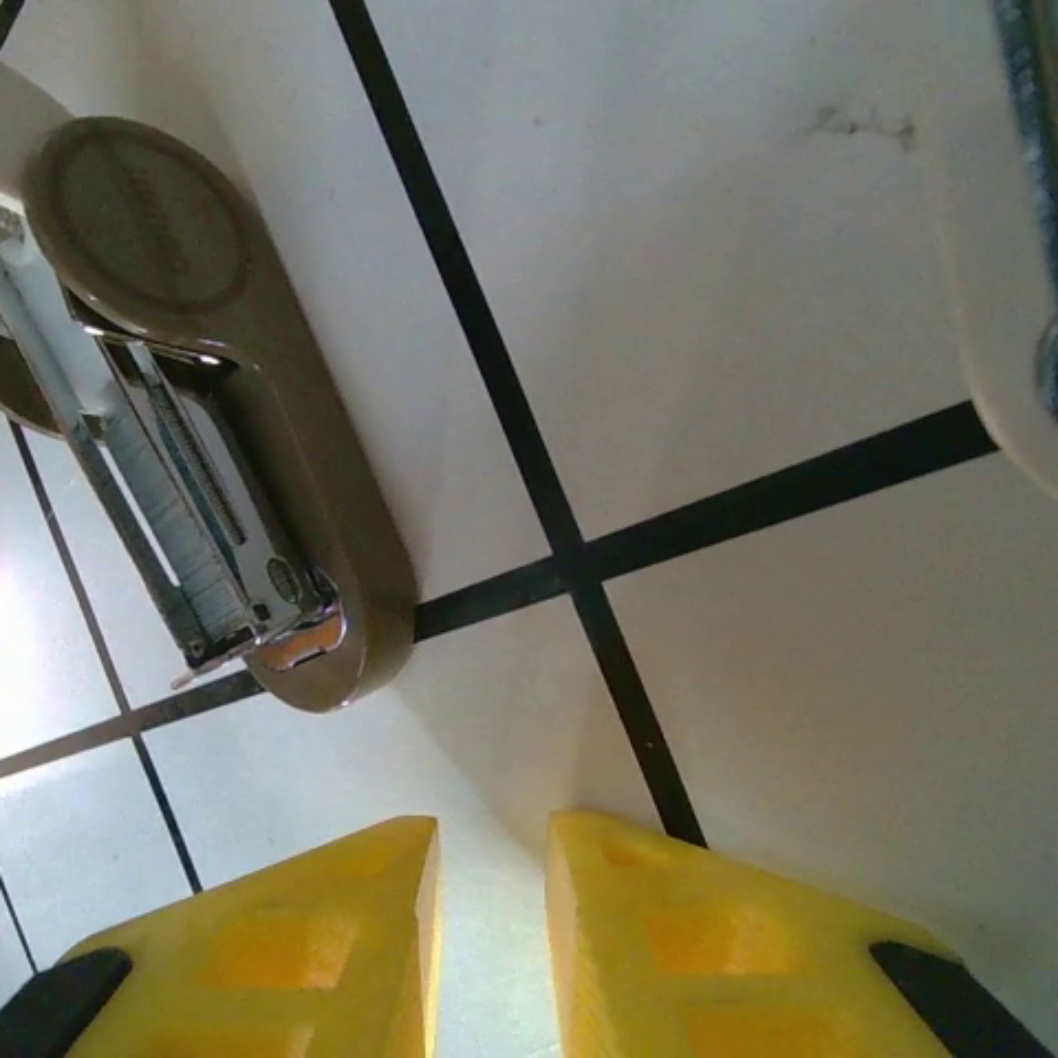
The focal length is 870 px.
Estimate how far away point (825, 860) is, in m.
0.075
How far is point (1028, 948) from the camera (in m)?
0.066
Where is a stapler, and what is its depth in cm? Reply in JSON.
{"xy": [111, 285], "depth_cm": 8.3}
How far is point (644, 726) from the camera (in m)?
0.083
